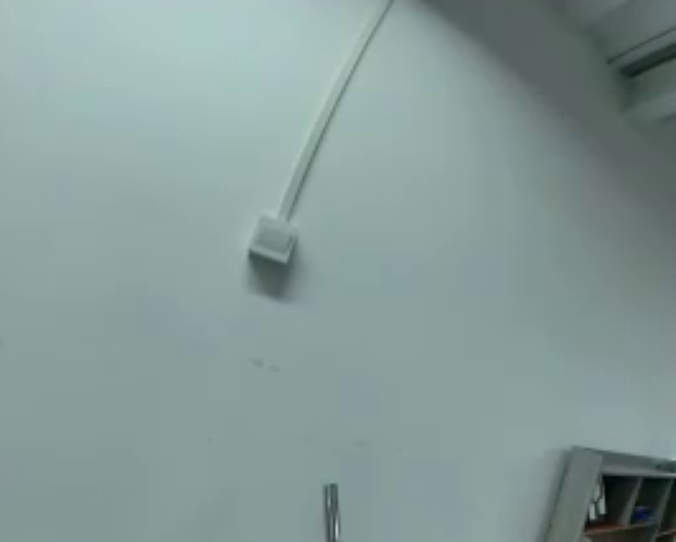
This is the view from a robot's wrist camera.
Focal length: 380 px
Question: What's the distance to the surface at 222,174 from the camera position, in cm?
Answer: 93.6

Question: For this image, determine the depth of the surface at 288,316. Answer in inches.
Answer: 36.5

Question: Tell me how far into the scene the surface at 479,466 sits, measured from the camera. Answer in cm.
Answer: 97.2

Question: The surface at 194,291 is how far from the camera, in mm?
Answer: 891

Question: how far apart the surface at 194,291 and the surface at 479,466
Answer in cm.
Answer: 87.8

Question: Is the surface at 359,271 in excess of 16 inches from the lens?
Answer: Yes

